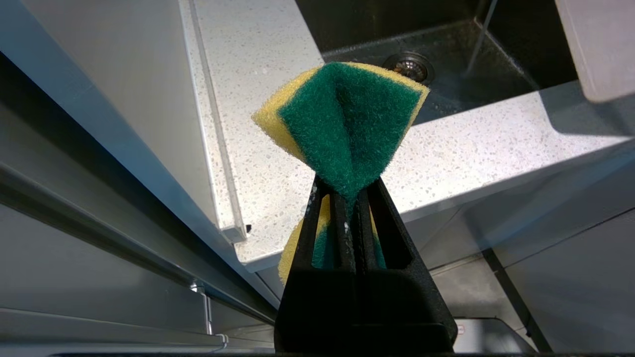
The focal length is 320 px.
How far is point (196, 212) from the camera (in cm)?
24.3
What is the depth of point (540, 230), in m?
0.831
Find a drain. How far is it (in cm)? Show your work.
Pixel: (409, 63)
Opposite edges: (390, 56), (433, 74)
Size in pixels = sqrt((433 - 390)**2 + (74 - 56)**2) = 47 px
True size ~ 11.1 cm
Distance from the camera = focal length * true size / size in pixels = 320 * 11.1 / 47 = 75.6 cm
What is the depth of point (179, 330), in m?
0.267
